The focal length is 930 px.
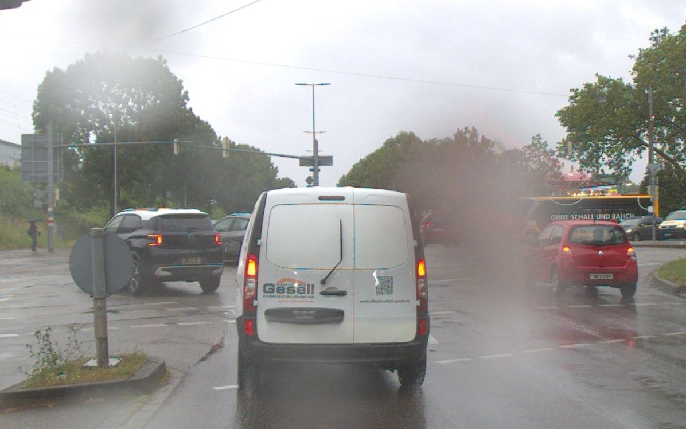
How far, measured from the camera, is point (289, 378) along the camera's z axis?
7.69 meters

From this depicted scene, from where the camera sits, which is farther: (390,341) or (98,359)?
(98,359)

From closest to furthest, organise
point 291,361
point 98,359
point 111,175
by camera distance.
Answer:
point 291,361
point 98,359
point 111,175

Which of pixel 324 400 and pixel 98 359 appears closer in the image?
pixel 324 400

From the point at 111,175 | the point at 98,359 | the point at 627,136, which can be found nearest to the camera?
the point at 98,359

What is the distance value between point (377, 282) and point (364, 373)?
732 mm

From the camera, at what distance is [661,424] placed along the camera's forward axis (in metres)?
6.95

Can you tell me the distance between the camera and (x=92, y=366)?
27.4ft

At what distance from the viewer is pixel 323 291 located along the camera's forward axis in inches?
307

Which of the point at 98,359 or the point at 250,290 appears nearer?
the point at 250,290

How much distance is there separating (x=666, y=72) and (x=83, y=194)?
150 feet

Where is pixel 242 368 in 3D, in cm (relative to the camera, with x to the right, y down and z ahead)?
(-84, 122, 772)

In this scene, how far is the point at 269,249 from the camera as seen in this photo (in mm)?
7781

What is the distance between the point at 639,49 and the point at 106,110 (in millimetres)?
44638

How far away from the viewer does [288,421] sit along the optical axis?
762 cm

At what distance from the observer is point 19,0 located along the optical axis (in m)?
5.43

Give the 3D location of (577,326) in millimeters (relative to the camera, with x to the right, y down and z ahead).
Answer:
(4513, 2039, 17739)

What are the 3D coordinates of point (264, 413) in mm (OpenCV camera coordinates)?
(-647, 1561, 7596)

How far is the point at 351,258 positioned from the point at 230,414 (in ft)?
5.15

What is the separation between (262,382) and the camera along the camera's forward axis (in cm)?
769

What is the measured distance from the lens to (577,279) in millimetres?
17751

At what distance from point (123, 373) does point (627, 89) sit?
2834 inches

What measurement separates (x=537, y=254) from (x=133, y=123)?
5661 cm
